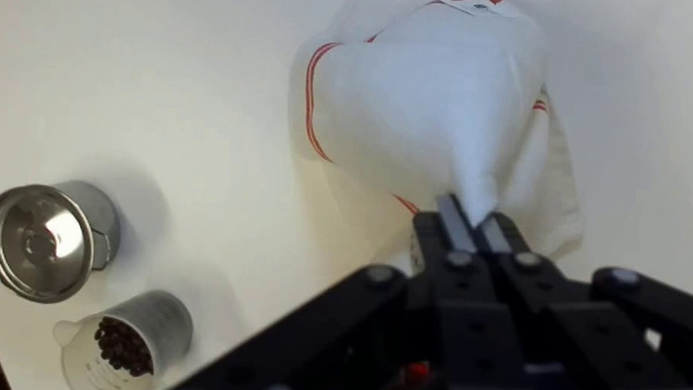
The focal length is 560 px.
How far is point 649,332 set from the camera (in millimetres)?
113

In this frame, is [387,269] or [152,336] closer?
[387,269]

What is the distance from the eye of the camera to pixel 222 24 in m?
0.500

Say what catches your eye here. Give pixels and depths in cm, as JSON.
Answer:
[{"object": "lidded steel pot", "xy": [40, 243], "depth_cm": 48.1}]

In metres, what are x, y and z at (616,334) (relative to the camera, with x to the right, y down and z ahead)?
(0.046, 0.024, 0.097)

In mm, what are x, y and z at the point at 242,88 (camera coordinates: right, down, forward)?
(-93, -96, 504)

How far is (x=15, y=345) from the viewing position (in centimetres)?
59.5

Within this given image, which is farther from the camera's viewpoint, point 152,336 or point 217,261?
point 217,261

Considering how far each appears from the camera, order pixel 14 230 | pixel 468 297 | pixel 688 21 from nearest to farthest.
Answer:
pixel 468 297
pixel 688 21
pixel 14 230

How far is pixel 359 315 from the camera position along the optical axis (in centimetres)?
10.7

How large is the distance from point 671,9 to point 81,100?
20.39 inches

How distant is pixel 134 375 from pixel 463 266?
1.386ft

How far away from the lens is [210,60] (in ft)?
1.661

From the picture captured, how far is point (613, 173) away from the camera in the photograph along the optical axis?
45.6cm

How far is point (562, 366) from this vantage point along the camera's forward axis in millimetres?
102

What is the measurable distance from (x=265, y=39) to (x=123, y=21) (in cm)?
13.8

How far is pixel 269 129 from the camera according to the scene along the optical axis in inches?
19.82

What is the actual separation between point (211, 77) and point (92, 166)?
0.493 feet
